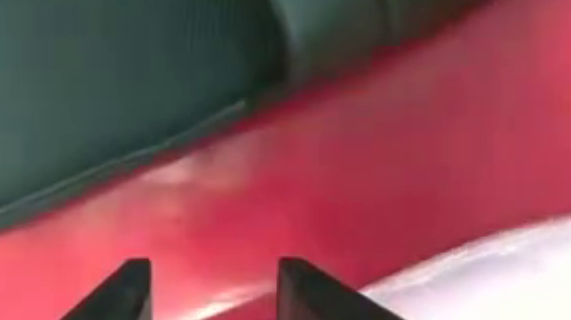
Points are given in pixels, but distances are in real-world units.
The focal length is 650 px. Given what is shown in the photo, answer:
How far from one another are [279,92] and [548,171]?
8.0 cm

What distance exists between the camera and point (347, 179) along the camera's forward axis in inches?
7.81

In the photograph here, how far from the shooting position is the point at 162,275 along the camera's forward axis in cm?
19.6

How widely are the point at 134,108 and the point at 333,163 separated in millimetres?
62

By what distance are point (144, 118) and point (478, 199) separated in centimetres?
9.9

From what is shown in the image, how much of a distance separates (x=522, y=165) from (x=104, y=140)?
0.119 m

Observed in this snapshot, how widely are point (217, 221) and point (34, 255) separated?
0.060 m

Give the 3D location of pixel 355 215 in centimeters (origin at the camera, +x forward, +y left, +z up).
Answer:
(19.8, -1.9, -1.7)

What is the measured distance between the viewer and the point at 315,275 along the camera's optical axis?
9.9 cm

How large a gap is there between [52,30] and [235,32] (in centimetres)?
5.1

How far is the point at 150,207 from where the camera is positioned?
0.196 m

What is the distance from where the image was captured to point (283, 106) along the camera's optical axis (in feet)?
0.640

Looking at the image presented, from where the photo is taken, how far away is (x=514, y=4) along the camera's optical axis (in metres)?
0.201

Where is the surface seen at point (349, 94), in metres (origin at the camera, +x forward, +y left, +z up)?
(0.199, -0.018, 0.019)

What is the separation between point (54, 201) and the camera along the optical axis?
0.177m

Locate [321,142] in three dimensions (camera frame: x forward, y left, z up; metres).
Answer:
(0.198, -0.010, 0.005)

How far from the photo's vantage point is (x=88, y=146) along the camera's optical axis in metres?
0.173

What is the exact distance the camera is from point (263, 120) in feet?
0.649
